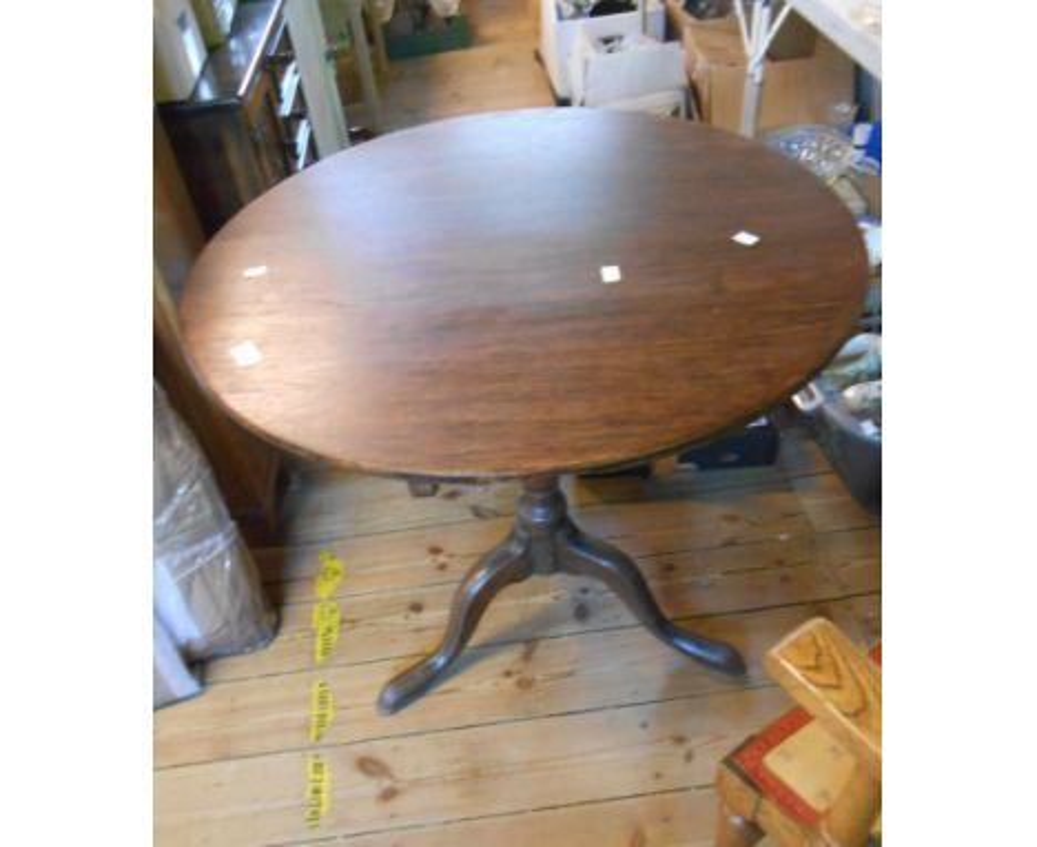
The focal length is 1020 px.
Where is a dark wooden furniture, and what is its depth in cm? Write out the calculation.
Pixel: (528, 315)
Endpoints: (189, 349), (860, 282)
Span in pixels = sqrt((860 - 189)^2 + (349 - 282)^2) = 674 px
True span ≈ 81.0 cm
Depth = focal length * true span / span in pixels = 1020 * 81.0 / 674 = 122.6 cm
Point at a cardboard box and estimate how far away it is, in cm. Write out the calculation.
Pixel: (623, 69)
Endpoints: (570, 72), (683, 65)
Span in pixels = sqrt((683 - 570)^2 + (72 - 65)^2) = 113 px
True span ≈ 27.3 cm
Depth = focal length * true span / span in pixels = 1020 * 27.3 / 113 = 246.4 cm
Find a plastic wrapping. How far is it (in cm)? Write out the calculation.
Pixel: (200, 553)
Endpoints: (156, 386), (227, 652)
Span in pixels = sqrt((227 - 156)^2 + (652 - 386)^2) = 275 px
True span ≈ 42.4 cm
Depth = focal length * true span / span in pixels = 1020 * 42.4 / 275 = 157.3 cm
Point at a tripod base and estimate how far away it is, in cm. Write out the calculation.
Pixel: (548, 557)
Endpoints: (384, 690), (730, 646)
Span in pixels = sqrt((730 - 384)^2 + (690 - 646)^2) = 349 px
True span ≈ 52.7 cm
Depth = focal length * true span / span in pixels = 1020 * 52.7 / 349 = 154.0 cm
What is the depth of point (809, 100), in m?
2.270
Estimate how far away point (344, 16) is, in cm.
325.9
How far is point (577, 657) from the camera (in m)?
1.646
